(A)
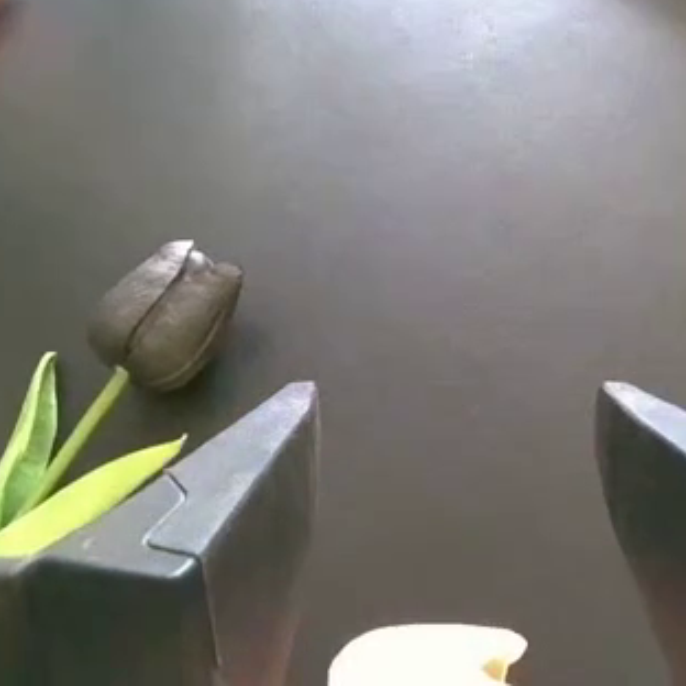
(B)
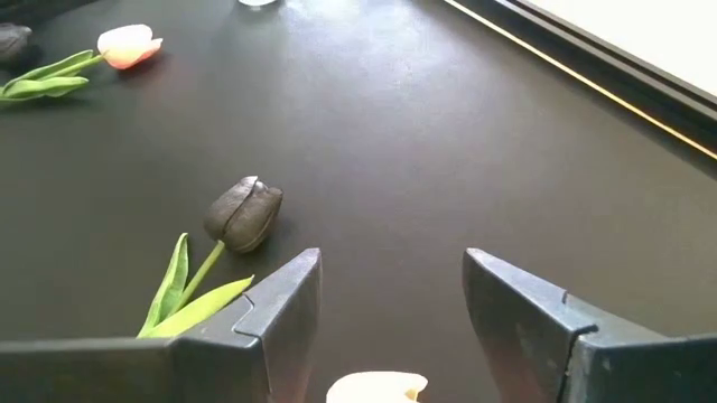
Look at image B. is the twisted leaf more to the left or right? Left.
